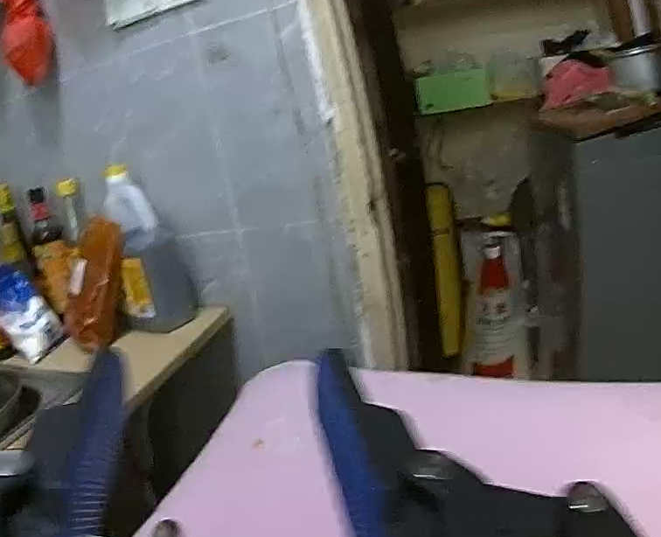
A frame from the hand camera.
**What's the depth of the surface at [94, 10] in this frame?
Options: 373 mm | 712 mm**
712 mm

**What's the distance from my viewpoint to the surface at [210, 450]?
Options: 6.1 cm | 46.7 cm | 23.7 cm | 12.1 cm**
46.7 cm

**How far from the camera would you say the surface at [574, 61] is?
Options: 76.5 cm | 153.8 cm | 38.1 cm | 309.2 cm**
153.8 cm

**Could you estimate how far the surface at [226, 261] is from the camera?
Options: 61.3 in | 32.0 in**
32.0 in

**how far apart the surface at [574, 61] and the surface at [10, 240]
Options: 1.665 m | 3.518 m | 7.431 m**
1.665 m

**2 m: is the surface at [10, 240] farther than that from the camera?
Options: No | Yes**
No

